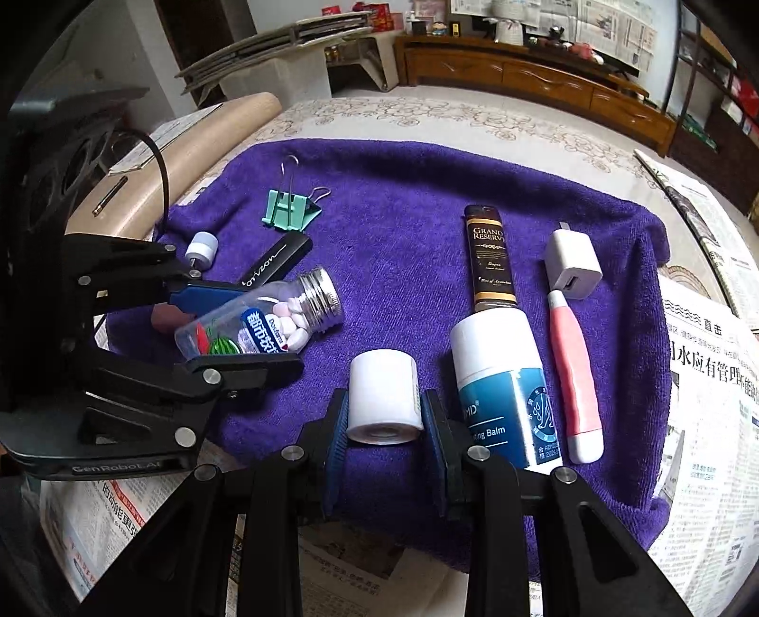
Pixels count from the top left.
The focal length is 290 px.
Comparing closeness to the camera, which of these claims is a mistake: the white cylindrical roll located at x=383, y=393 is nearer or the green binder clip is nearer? the green binder clip is nearer
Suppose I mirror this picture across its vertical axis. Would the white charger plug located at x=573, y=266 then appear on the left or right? left
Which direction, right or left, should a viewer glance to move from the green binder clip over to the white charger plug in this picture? right
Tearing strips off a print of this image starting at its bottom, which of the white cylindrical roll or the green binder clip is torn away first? the white cylindrical roll
